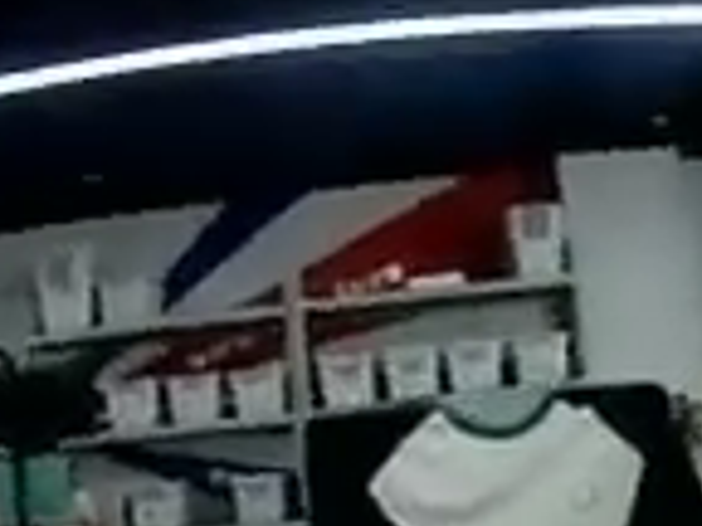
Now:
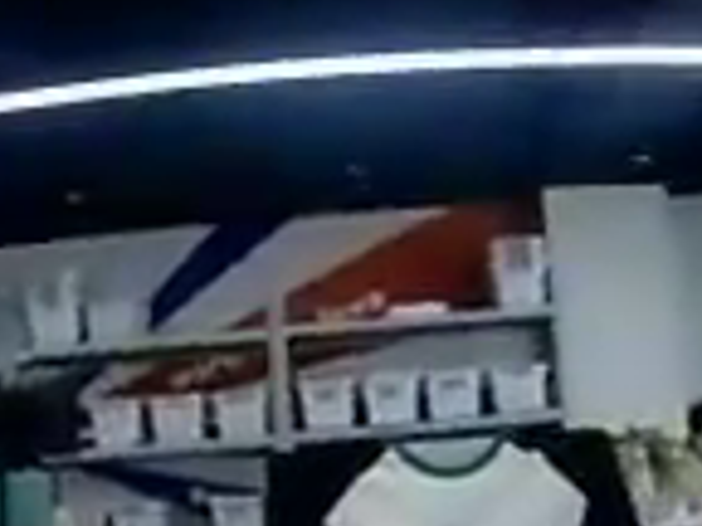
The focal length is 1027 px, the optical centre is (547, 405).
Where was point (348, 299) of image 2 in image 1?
[365, 272]
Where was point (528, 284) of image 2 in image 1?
[546, 253]
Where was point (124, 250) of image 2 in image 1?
[136, 230]
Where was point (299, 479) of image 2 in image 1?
[337, 449]
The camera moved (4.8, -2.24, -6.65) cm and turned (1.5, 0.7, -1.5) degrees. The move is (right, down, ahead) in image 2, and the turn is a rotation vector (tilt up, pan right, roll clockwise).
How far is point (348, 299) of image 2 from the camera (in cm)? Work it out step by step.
Same point in image 1: (365, 272)
Lens distortion: small
Without the rotation = (365, 272) rotated by (-1.5, -0.7, 1.5) degrees = (356, 294)
Shift in x = 356 - 348 = 8 px, too small to triangulate
Depth ≈ 543.1 cm
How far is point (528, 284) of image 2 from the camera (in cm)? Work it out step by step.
Same point in image 1: (546, 253)
Lens distortion: small
Without the rotation = (546, 253) rotated by (-1.5, -0.7, 1.5) degrees = (537, 280)
Shift in x = 537 - 528 = 9 px, too small to triangulate
Depth ≈ 548.9 cm
